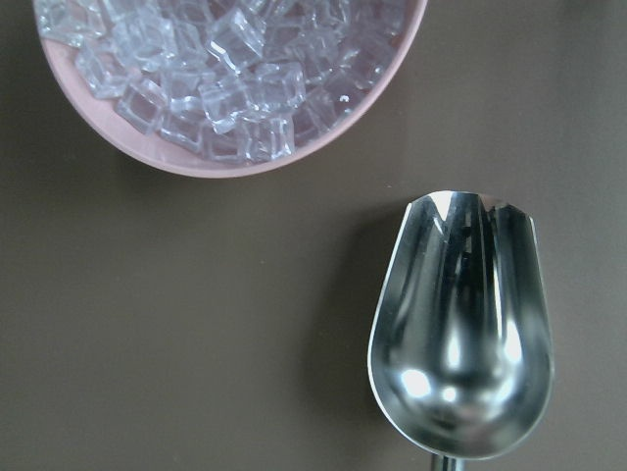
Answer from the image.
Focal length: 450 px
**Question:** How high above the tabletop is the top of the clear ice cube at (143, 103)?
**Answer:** around 5.9 centimeters

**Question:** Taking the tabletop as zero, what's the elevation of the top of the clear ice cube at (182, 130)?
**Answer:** around 5.1 centimeters

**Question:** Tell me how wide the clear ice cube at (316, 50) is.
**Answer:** around 2.4 centimeters

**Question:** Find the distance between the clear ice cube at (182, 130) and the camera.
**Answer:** around 27.1 centimeters

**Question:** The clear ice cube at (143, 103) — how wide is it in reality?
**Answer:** around 2.5 centimeters

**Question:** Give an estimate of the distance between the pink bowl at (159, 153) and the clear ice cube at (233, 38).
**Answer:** around 8.5 centimeters

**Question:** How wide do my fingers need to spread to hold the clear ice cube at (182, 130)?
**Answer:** around 2.5 centimeters

